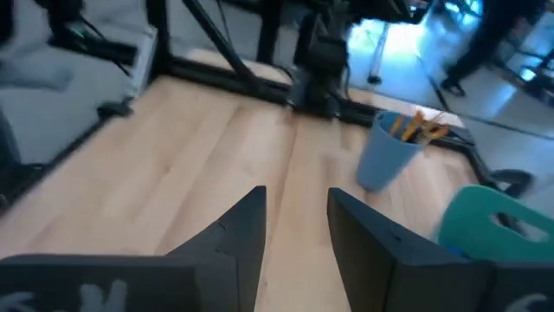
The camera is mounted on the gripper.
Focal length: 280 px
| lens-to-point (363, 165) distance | 47.8 centimetres |
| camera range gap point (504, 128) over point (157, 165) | 218.2 centimetres |
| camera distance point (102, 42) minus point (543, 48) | -295.3 centimetres |
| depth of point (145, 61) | 57.9 centimetres |
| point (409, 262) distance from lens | 5.7 centimetres |
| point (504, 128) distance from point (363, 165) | 297.8 centimetres |
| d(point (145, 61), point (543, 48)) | 501.6 centimetres |
